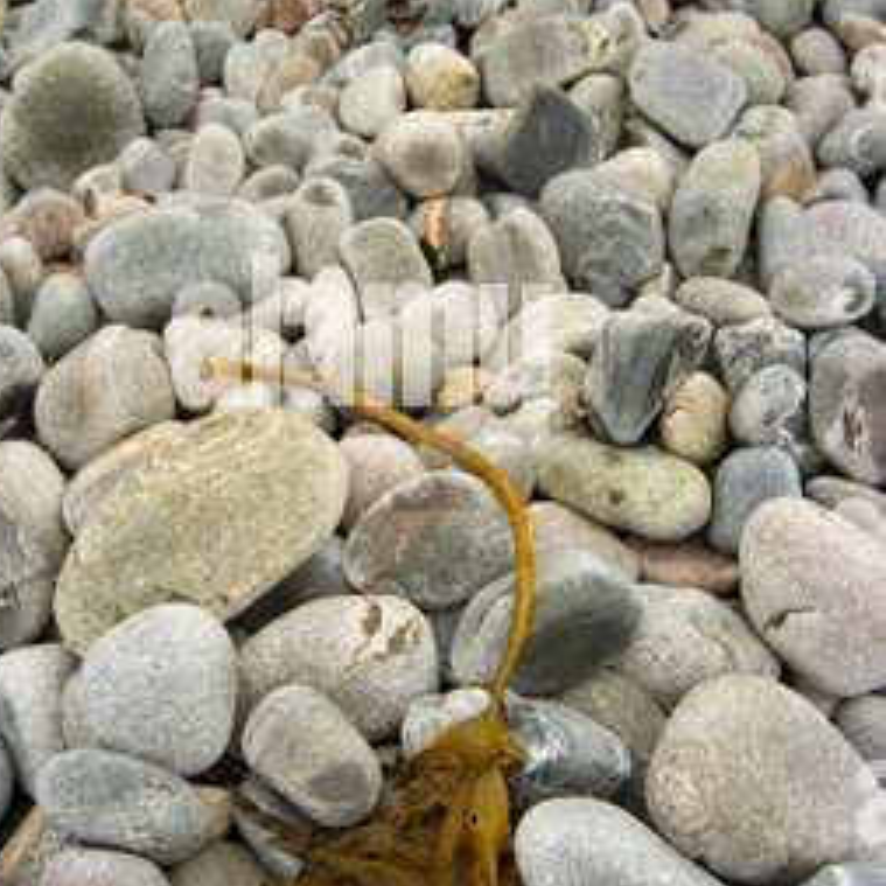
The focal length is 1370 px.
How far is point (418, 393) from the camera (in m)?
0.876
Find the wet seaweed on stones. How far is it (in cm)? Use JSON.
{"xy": [453, 824], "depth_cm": 65.8}
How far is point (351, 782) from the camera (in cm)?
67.4
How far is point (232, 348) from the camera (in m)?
0.882
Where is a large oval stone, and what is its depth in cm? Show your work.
Pixel: (204, 520)
Edges: (57, 607), (334, 446)
Size in pixels = sqrt((334 - 57)^2 + (607 - 446)^2) = 320 px
Real size ≈ 18.0 cm
Depth = focal length * real size / size in pixels = 1370 * 18.0 / 320 = 77.1 cm
